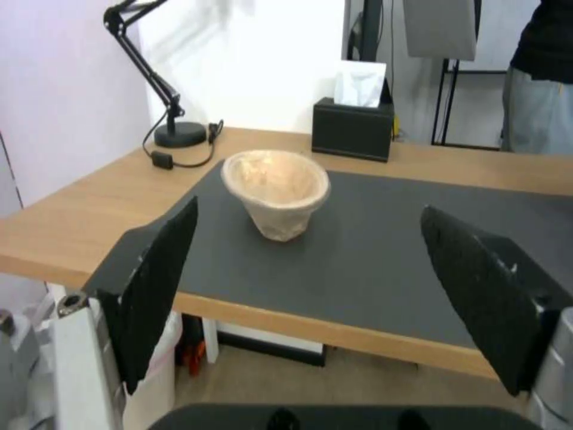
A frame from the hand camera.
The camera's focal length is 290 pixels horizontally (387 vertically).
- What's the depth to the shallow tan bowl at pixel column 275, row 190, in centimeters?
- 51.4 cm
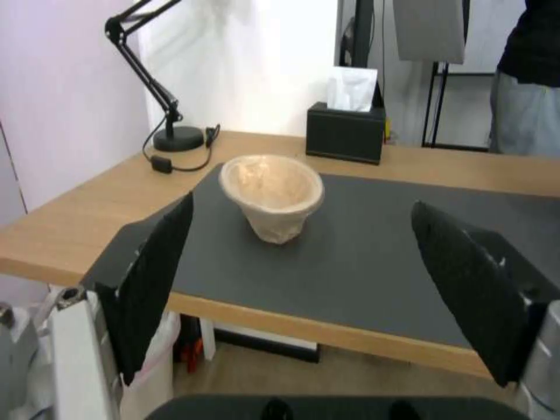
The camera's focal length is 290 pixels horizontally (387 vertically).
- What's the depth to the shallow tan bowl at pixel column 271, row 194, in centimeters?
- 52.2 cm
